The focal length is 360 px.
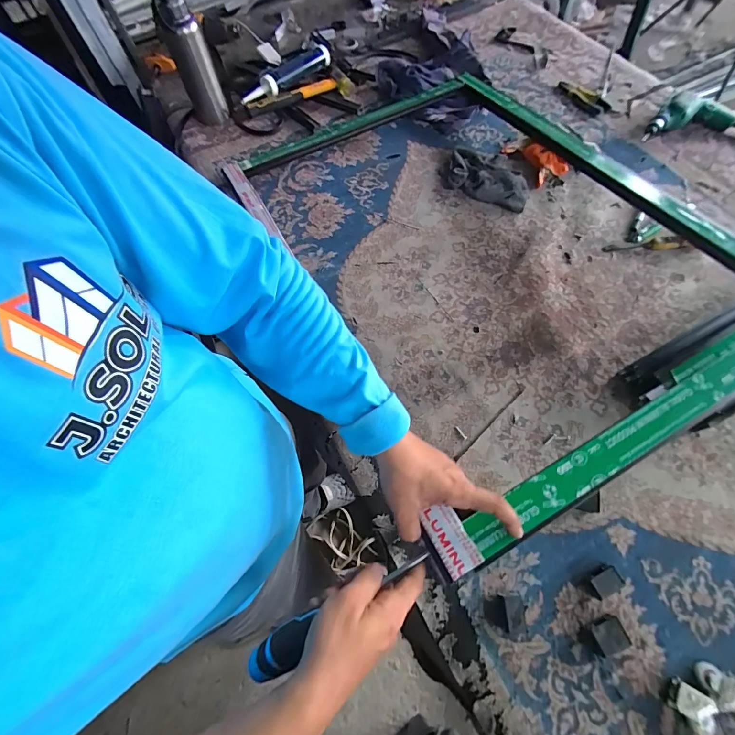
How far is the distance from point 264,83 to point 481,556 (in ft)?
3.880

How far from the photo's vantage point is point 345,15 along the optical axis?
1.270 metres

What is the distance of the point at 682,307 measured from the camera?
69.3 centimetres

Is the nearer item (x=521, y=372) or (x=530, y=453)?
(x=530, y=453)

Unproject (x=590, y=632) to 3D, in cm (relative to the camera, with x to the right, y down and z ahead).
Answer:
(29.9, 35.4, 48.2)

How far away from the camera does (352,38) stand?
3.711 feet

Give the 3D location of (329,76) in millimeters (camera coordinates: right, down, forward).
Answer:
(-106, -812, 979)

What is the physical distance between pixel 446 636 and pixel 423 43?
149.9 centimetres

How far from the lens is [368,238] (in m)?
0.778

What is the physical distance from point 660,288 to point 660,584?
1.771ft

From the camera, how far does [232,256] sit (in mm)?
293

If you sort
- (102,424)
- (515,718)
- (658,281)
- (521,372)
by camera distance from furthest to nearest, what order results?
1. (658,281)
2. (521,372)
3. (515,718)
4. (102,424)

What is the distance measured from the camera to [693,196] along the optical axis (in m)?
0.837

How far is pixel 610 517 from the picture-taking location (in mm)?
540

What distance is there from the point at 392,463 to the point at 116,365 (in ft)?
0.769

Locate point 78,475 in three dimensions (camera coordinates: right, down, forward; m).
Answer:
(-0.162, 0.061, 0.203)

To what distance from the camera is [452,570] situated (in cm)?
34.8

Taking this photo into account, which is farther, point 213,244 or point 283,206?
point 283,206

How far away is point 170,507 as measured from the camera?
0.257 metres

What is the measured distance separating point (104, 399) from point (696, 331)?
2.792ft

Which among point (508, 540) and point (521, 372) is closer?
point (508, 540)

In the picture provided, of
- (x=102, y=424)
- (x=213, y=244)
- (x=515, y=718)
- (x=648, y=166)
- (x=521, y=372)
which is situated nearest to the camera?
(x=102, y=424)

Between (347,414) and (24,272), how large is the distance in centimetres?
24.8
